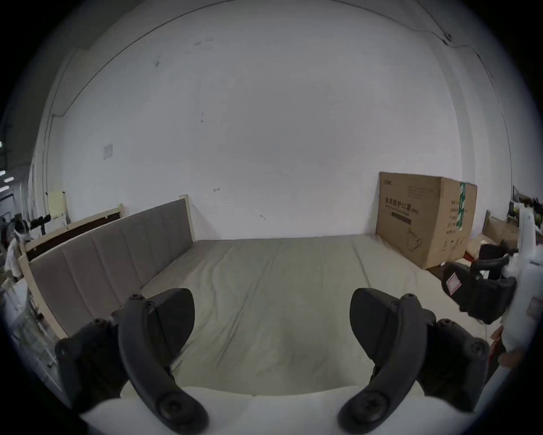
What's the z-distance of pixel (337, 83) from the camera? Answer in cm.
It's 87.2 cm away.
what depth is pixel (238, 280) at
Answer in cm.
It's 70.5 cm away.
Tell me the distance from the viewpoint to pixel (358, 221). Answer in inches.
Roughly 45.2 in.
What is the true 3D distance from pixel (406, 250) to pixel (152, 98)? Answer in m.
Roughly 2.343 m in a straight line.
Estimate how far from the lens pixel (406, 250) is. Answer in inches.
That's 29.9 in.
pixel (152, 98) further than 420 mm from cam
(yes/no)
yes
